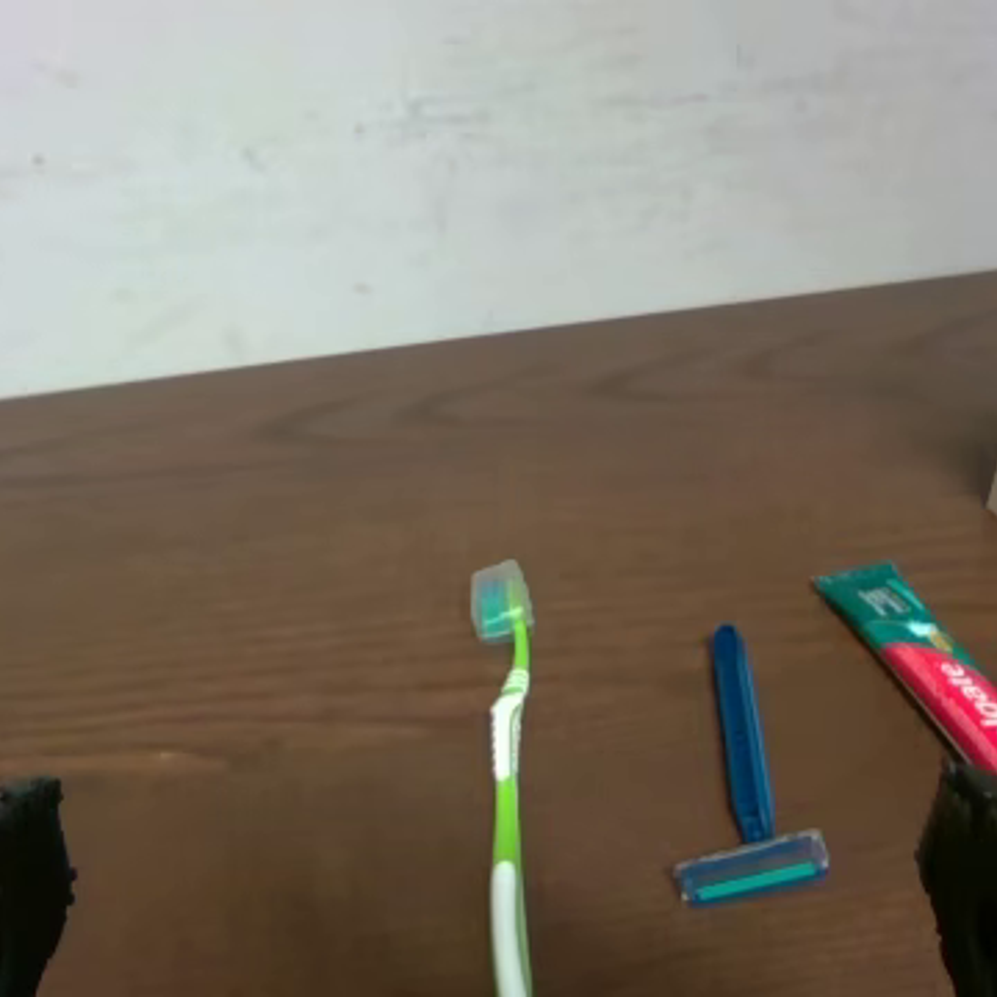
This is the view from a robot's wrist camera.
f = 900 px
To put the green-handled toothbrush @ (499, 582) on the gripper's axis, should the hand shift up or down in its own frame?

down

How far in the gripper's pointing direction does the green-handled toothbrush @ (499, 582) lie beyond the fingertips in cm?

25.1 cm

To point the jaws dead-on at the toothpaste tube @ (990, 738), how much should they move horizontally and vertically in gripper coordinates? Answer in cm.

right by 16.1 cm and down by 11.7 cm

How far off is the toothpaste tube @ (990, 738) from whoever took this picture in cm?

27.9 cm

